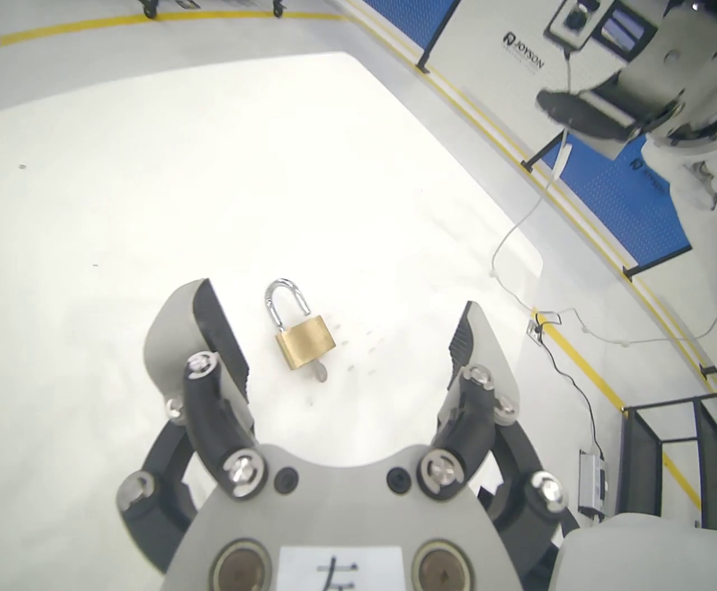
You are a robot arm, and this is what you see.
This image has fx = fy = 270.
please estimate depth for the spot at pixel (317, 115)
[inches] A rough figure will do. 15 in
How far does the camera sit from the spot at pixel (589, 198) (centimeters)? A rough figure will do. 224 cm
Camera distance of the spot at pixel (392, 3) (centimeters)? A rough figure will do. 217 cm
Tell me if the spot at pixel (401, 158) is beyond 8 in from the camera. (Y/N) Y
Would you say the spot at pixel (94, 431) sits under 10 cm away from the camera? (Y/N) N
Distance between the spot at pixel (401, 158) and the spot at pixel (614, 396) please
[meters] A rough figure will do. 2.24 m
